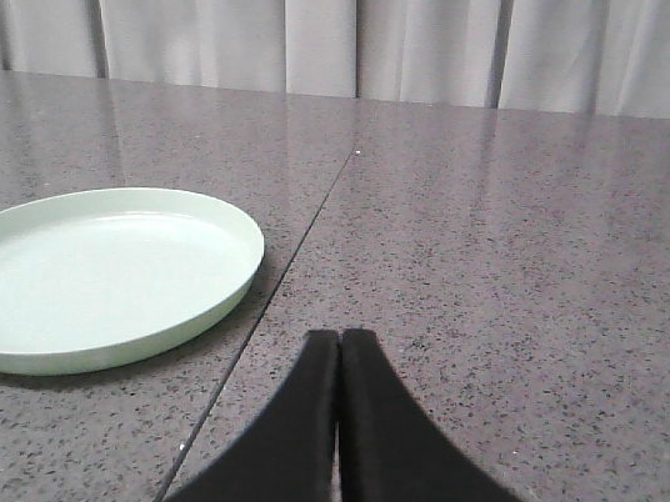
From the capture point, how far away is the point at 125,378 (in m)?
0.28

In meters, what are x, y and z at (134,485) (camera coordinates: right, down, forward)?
(-0.073, 0.085, 0.232)

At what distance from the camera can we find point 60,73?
81.2 cm

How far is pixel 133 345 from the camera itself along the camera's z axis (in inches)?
10.86

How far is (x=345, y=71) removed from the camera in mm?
736

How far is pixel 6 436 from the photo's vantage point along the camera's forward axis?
252 mm

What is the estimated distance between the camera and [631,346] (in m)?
0.31

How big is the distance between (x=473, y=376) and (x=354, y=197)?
21.5 centimetres

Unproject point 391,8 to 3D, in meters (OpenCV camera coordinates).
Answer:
(0.065, -0.283, 0.702)

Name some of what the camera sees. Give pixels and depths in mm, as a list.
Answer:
- plate [93, 267]: 365 mm

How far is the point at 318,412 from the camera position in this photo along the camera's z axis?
3.39 inches

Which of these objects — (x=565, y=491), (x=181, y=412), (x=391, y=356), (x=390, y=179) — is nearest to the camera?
(x=565, y=491)

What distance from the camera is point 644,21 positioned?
2.167ft

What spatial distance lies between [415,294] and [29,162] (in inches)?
14.31

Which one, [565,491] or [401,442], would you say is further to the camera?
[565,491]

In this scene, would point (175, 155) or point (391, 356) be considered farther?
point (175, 155)

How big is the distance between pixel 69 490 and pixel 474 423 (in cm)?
15.8

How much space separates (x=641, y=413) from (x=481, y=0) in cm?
55.2
